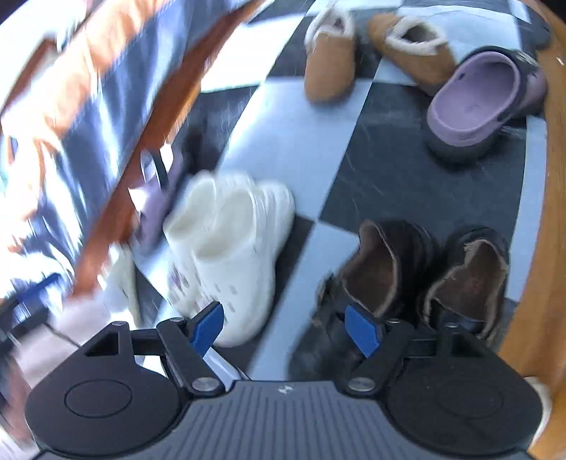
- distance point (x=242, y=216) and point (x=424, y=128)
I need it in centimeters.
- That's roughly 30.9 cm.
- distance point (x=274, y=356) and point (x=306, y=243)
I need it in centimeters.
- That's roughly 19.2 cm.
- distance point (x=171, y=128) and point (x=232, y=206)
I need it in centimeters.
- That's roughly 54.3 cm.
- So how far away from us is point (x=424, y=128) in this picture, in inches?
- 13.0 in from the camera.
